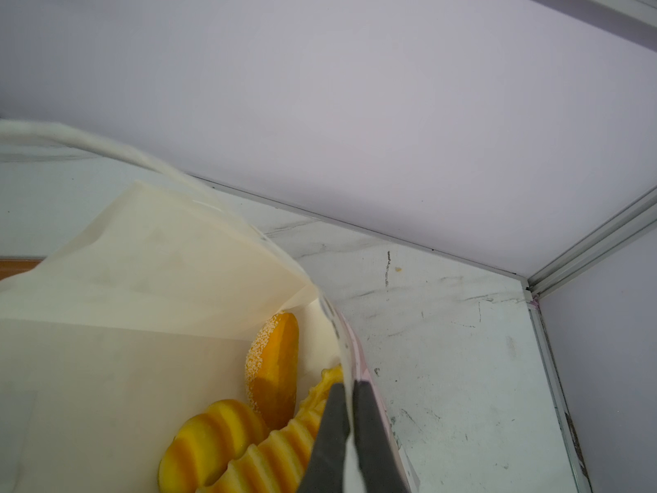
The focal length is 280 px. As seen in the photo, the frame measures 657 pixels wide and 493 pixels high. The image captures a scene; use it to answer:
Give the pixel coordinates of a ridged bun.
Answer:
(210,443)

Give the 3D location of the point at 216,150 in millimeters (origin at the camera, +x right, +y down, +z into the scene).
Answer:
(-186, -152, 474)

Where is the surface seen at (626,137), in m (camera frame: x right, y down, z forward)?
(0.383, -0.131, 0.320)

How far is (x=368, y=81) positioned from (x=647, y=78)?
0.310 metres

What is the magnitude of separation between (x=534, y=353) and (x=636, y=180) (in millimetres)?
285

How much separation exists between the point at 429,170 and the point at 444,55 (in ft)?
0.494

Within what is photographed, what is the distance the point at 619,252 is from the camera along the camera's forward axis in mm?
412

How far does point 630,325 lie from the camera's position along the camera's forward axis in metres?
0.378

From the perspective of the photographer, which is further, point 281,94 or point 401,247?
point 401,247

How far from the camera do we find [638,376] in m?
0.357

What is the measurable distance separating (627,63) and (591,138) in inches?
3.34

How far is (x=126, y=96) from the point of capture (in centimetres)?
43.4

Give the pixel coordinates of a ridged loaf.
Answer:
(270,461)

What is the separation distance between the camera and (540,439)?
369 millimetres

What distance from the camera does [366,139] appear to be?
1.316 feet

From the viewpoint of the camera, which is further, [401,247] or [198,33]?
[401,247]

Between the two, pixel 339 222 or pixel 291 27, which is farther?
pixel 339 222

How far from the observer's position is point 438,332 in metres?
0.429

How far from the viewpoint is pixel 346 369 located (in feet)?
0.294
